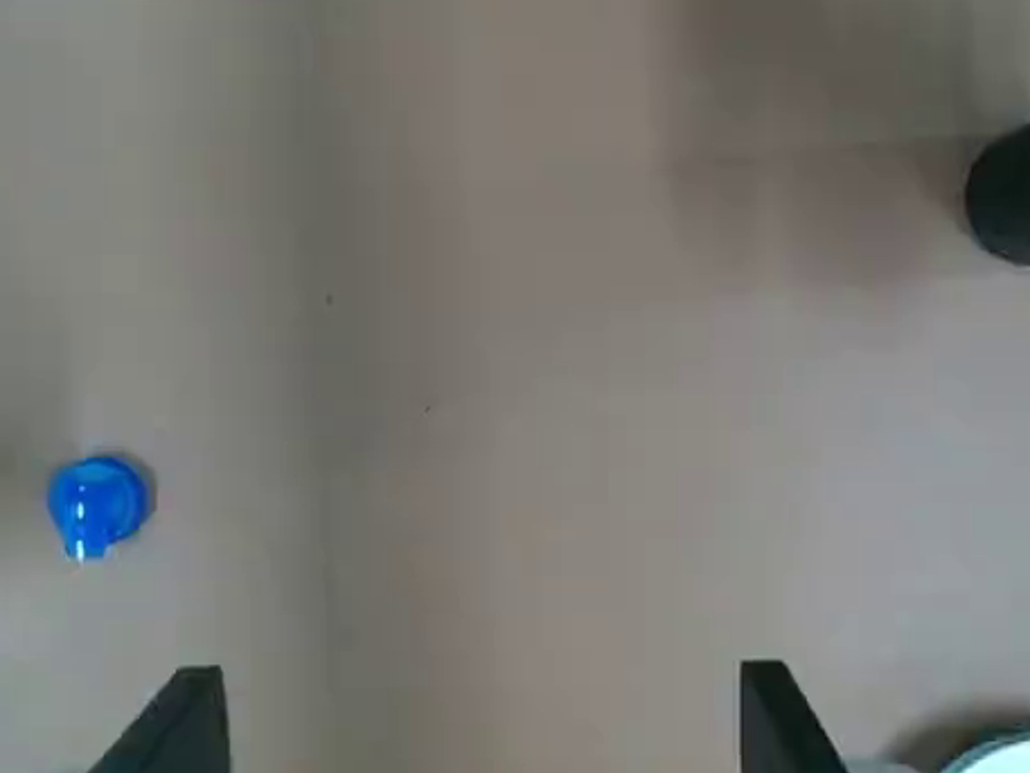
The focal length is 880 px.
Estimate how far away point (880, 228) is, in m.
0.62
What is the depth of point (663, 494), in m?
0.62
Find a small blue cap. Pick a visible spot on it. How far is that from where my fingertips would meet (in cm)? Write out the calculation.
Where the fingertips would meet: pixel (491, 667), depth ≈ 15.6 cm
Small blue cap: pixel (98, 503), depth ≈ 60.0 cm
Ahead = object depth − fingertip depth = 60.0 − 15.6 = 44.4 cm
Right of the fingertips ≈ -29.6 cm
Down from the fingertips ≈ 4.3 cm
Distance = √(ahead² + right² + down²) = √(44.4² + (-29.6)² + 4.3²) = 53.5 cm
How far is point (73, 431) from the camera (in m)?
0.62
